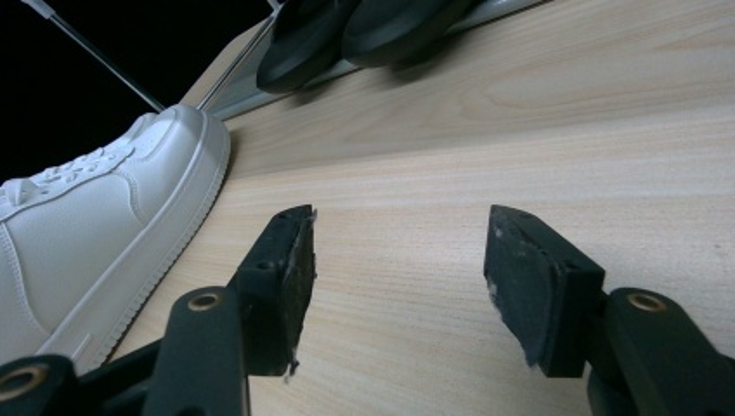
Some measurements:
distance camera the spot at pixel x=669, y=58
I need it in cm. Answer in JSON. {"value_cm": 13.8}
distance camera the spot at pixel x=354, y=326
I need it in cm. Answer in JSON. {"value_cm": 14.9}
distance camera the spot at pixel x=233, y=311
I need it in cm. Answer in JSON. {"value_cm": 6.4}
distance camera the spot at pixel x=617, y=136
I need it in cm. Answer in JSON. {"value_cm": 13.2}
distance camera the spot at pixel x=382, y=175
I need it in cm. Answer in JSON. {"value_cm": 19.5}
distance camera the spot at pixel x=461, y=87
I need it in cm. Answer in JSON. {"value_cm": 20.1}
